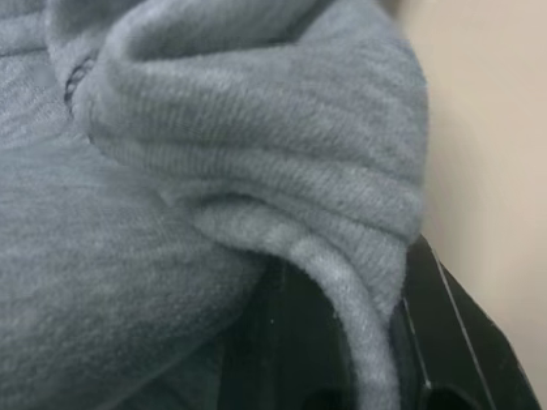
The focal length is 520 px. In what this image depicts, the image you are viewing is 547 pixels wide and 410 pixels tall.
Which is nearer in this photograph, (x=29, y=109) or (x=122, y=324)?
(x=122, y=324)

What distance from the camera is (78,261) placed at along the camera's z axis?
0.062m

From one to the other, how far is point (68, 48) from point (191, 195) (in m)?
0.037

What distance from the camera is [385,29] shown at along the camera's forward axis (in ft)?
0.261

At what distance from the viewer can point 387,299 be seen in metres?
0.062

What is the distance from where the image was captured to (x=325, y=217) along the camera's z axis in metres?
0.064

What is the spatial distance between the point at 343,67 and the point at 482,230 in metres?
0.064

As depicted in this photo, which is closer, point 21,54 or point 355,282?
point 355,282

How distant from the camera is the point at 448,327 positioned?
0.060 metres

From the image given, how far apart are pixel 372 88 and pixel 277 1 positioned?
19mm

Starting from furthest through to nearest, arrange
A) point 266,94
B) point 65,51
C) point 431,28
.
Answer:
point 431,28 → point 65,51 → point 266,94

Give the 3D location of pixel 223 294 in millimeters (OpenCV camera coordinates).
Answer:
(-6, 12, 67)

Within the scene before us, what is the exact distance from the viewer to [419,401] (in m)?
0.056

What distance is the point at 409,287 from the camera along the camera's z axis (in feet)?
0.205

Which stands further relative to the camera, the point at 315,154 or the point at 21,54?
the point at 21,54

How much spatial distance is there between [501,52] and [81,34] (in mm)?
89

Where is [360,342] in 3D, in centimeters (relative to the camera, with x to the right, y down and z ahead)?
(1.0, 1.6, 6.0)

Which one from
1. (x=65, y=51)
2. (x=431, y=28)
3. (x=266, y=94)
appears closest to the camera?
(x=266, y=94)

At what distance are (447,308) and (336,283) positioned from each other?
0.045 ft

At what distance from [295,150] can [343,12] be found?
31mm

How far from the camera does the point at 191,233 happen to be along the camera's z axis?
0.226 ft

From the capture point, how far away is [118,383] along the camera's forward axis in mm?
64

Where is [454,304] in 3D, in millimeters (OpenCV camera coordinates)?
(22, 12, 62)
